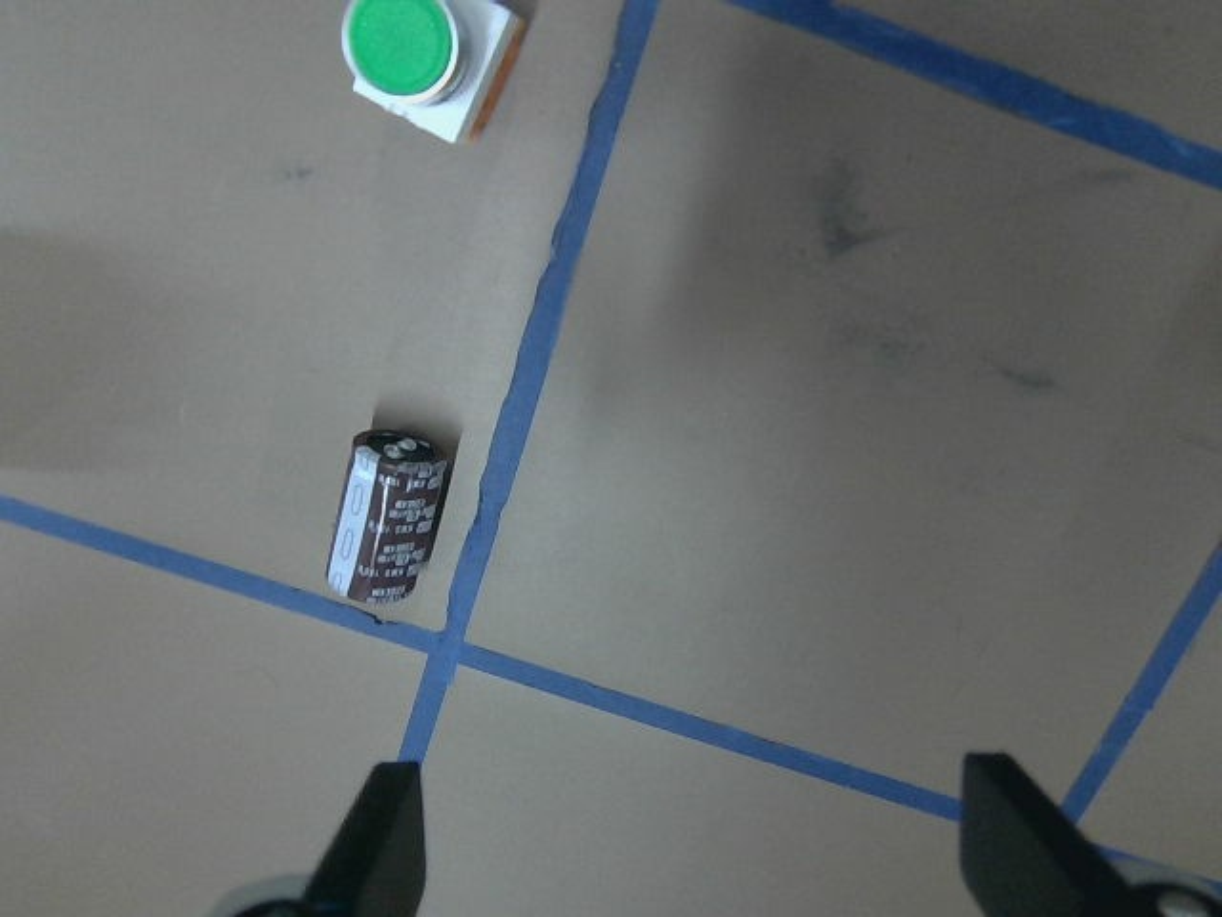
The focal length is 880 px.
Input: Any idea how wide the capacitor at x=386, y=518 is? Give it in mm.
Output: It's about 32 mm across.
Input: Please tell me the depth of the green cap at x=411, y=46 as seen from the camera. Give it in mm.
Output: The green cap at x=411, y=46 sits about 200 mm away.
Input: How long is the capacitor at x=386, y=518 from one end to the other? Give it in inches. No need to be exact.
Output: That's around 2 in.
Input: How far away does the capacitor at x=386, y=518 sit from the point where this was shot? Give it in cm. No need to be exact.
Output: Depth: 27 cm.
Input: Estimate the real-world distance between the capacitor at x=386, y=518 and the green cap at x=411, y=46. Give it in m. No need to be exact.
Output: It's about 0.14 m.
